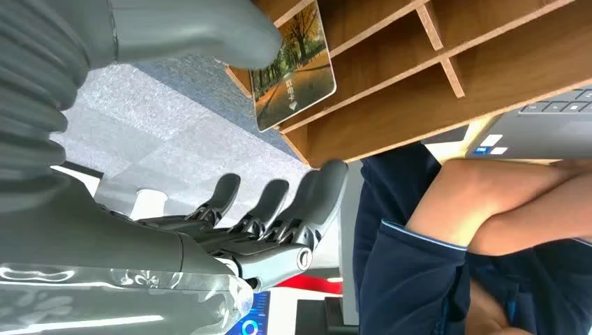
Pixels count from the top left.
The direct distance between the surface at (429, 271) and the surface at (445, 256) works out to 2.7 centimeters.
Judging by eye, the surface at (429, 271) is 36.0 centimeters from the camera.
The distance between the lens and the surface at (445, 256) is 35.5 centimeters.
